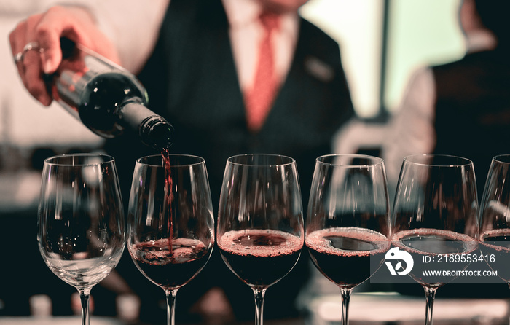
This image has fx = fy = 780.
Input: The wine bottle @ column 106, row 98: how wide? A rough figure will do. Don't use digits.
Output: three inches
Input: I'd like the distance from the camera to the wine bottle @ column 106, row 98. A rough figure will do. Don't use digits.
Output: thirty-two inches
